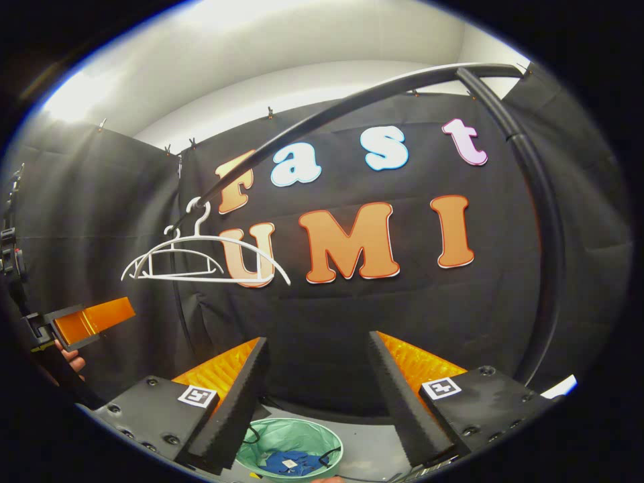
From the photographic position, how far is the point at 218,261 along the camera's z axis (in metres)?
1.023

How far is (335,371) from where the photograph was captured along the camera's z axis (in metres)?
0.853

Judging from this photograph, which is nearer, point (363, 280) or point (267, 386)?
point (363, 280)

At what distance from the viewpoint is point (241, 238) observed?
972mm

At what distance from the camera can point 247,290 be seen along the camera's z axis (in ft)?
3.231

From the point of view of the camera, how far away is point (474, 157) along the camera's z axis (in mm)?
708

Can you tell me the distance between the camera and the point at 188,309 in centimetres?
98.3

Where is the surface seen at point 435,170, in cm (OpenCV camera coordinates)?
(46.8, -33.0, 75.4)

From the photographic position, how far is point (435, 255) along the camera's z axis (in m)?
0.740

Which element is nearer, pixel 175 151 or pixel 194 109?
pixel 175 151

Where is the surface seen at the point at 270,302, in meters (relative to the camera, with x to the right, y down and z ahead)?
(-0.240, 0.323, 0.942)

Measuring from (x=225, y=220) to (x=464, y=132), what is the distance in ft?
4.192

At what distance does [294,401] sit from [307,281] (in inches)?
34.50

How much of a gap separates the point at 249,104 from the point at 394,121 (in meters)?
1.276

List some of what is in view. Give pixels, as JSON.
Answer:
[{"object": "rail", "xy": [349, 101]}, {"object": "round pale-green mesh laundry hamper", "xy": [309, 428]}]

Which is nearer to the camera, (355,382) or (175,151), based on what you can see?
(355,382)

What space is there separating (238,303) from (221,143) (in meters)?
1.049

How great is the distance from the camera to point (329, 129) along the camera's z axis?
2.937 feet
